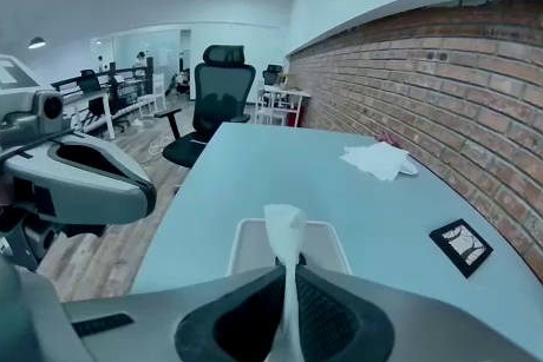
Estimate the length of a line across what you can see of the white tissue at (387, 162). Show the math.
True size ≈ 21.8 cm
Edge pixels: (351, 147), (410, 172)
Apparent size = √((410 − 351)² + (172 − 147)²) = 64 px
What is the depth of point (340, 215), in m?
0.325
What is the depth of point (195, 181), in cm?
35.0
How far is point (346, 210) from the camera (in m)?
0.339
